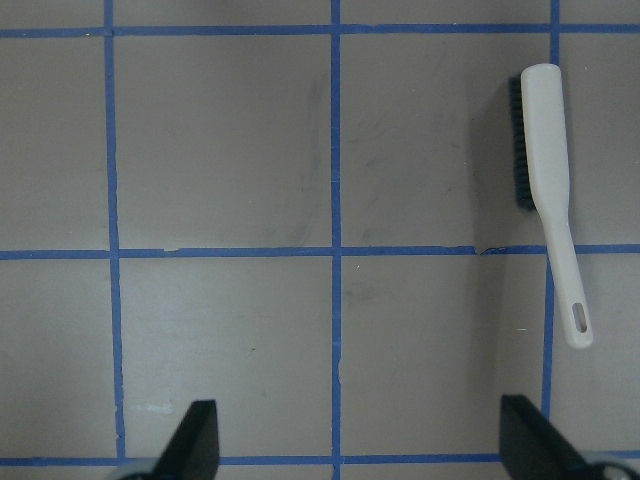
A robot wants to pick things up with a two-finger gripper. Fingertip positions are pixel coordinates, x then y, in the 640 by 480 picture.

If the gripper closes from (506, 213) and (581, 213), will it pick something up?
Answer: Yes

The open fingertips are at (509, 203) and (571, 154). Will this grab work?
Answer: Yes

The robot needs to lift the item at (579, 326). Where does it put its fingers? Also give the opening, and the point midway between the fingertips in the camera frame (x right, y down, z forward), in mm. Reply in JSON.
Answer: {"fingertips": [[502, 201], [578, 201]], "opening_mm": 80, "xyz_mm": [222, -36, 478]}

